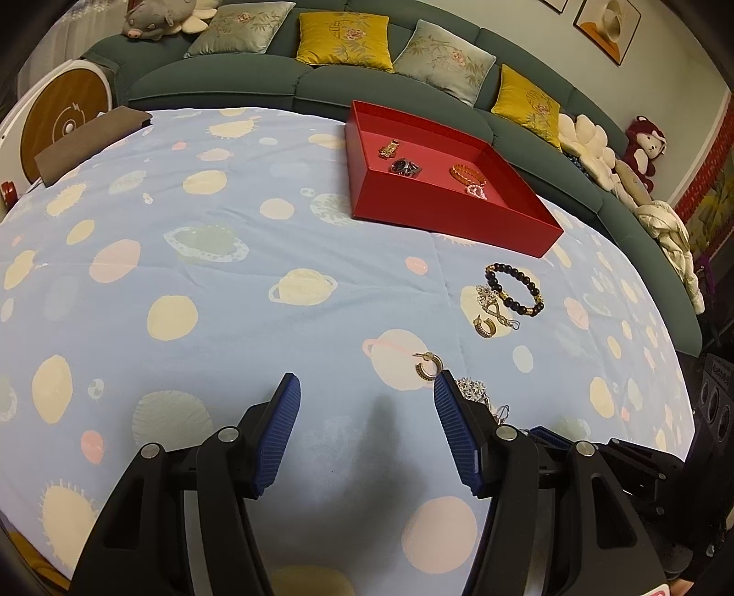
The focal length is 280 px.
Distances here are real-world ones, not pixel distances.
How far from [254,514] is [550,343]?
26.0 cm

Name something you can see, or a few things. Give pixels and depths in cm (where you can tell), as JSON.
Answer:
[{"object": "hoop earring", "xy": [429, 366]}, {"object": "bracelet", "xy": [516, 287]}, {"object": "green sofa", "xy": [321, 83], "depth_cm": 69.3}]

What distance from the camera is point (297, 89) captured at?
0.691 meters

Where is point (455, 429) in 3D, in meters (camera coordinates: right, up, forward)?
(0.030, -0.042, 0.089)

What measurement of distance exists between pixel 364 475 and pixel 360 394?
0.148 ft

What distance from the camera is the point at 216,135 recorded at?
27.4cm

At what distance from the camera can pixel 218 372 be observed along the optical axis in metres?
0.135

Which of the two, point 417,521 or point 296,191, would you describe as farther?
point 296,191

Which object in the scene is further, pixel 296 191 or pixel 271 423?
pixel 296 191

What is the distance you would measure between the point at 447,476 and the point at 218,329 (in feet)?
0.512

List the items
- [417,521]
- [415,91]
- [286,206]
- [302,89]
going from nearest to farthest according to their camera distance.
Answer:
[417,521], [286,206], [302,89], [415,91]

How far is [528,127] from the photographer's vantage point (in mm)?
994

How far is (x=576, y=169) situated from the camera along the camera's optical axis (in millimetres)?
956

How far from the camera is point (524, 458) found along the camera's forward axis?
6.2 cm

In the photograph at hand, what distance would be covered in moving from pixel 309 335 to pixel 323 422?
0.051 metres

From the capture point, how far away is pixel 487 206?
23.5 centimetres

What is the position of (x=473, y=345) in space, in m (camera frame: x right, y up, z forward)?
(0.076, -0.027, 0.195)

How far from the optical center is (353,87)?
714 mm
